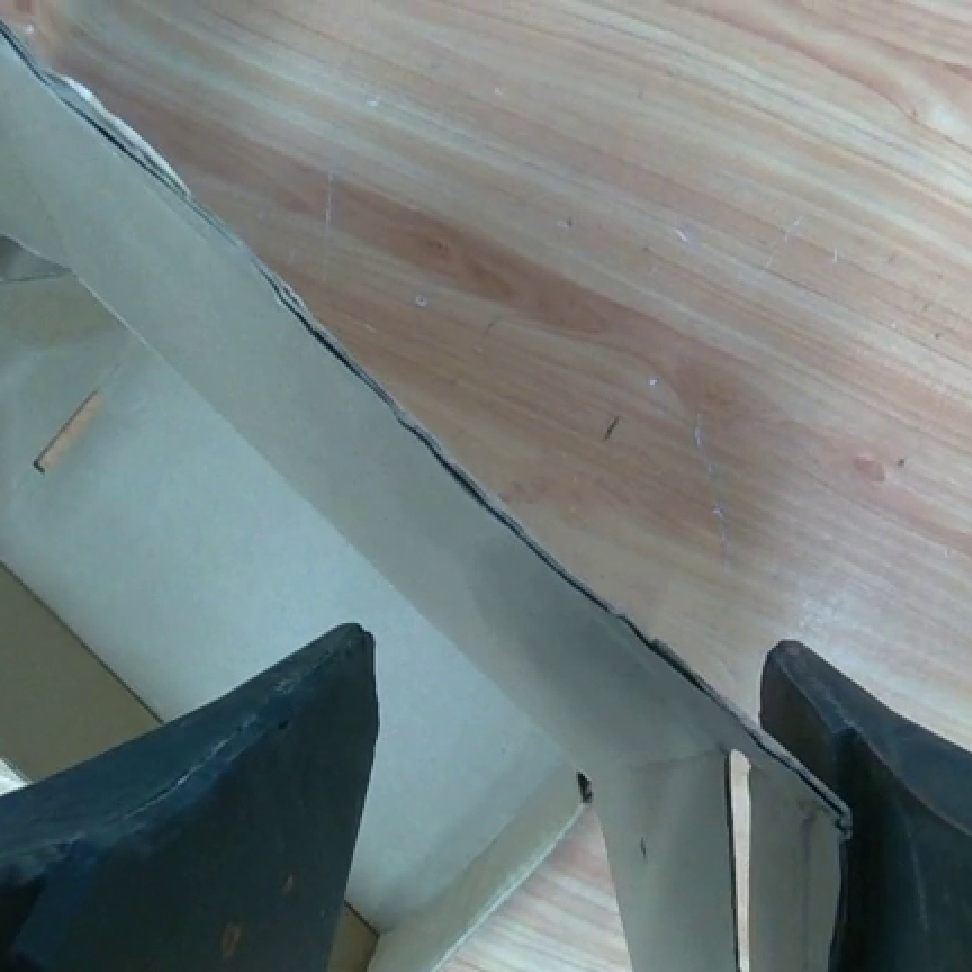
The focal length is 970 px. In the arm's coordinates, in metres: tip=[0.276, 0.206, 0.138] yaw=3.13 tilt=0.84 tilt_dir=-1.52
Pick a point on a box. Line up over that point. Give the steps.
Box: at (127, 489)
Going straight down, the gripper lands at: (621, 581)
Offset right in the picture ~ -0.146 m
Offset up in the picture ~ 0.028 m
Picture right, in the arm's axes = (cos(yaw), sin(yaw)) = (cos(3.13), sin(3.13)) = (-1.000, 0.012)
Picture up, in the arm's axes = (-sin(yaw), cos(yaw)) = (-0.012, -1.000)
Move = offset right * picture right + offset up * picture up = -0.146 * (-1.000, 0.012) + 0.028 * (-0.012, -1.000) = (0.146, -0.030) m
Goal = tip + move = (0.276, 0.206) + (0.146, -0.030) = (0.422, 0.176) m
Distance to move = sqrt(0.146**2 + (-0.030)**2) = 0.149 m
Lined up before the move (within 0.02 m)? 0.149 >= 0.02, so no
